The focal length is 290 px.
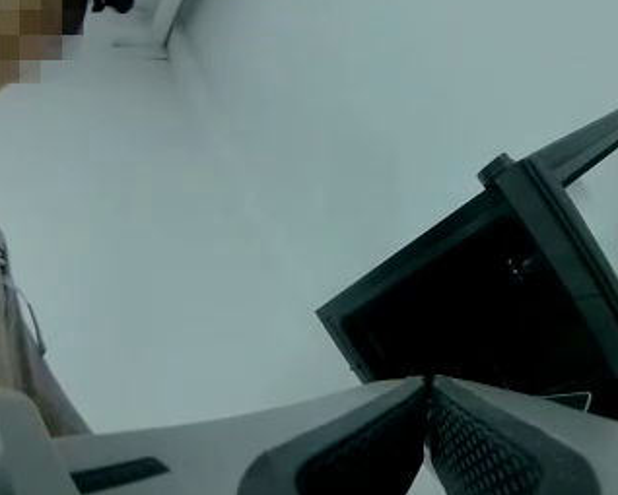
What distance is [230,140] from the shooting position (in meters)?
1.170

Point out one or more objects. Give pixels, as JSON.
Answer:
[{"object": "fridge", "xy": [492, 290]}]

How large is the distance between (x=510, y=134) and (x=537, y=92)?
0.119 meters

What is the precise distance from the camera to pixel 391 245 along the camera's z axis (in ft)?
2.612

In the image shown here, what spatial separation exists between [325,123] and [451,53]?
16.45 inches

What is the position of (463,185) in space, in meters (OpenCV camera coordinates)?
(0.360, -0.151, 0.625)

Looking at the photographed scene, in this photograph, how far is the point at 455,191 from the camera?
64.3 cm

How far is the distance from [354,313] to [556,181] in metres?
0.330

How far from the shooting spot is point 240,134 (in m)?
1.130

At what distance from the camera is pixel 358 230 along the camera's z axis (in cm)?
85.7

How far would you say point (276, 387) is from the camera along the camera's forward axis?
3.126 feet

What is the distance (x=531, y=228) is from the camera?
20.0cm

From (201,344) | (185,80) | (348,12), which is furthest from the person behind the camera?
(185,80)

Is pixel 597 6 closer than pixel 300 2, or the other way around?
pixel 597 6

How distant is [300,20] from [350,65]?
28.5cm

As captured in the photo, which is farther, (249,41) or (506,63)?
(249,41)

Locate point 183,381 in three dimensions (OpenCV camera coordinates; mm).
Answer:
(-385, 382, 878)

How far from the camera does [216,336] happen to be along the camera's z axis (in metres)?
0.977
